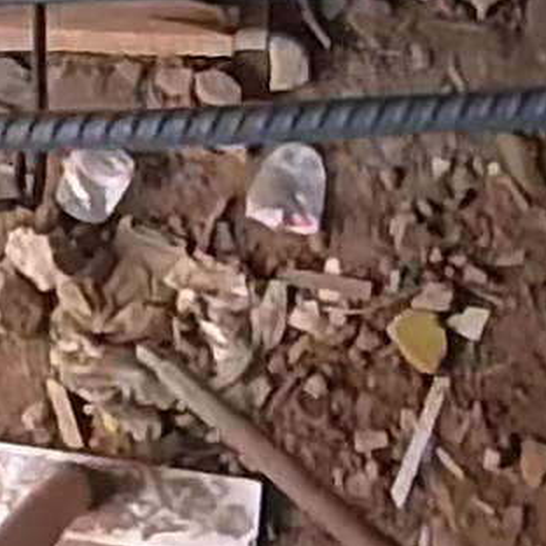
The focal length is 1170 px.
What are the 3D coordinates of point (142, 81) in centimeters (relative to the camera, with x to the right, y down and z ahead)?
(-16.1, -23.6, 144.6)

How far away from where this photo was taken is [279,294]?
4.754 ft

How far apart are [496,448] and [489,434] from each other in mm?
19

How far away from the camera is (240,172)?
145.2 centimetres

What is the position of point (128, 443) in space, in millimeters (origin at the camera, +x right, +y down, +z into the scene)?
(-181, 214, 1457)

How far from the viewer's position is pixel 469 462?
57.31 inches

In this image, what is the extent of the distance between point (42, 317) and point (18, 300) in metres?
0.038

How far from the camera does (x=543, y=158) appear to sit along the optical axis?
4.756 feet

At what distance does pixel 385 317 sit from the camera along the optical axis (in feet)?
4.772

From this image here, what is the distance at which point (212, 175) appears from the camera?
1.456 meters

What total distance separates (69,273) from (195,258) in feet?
0.512

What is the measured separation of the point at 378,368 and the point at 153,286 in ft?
0.976

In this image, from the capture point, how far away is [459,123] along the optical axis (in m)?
1.450

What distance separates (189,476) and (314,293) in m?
0.277

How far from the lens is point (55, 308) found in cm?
144.6

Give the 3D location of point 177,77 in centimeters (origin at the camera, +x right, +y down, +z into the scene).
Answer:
(-11.7, -23.9, 144.3)

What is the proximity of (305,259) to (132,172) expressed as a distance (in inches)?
9.47

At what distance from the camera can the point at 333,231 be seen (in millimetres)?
1457
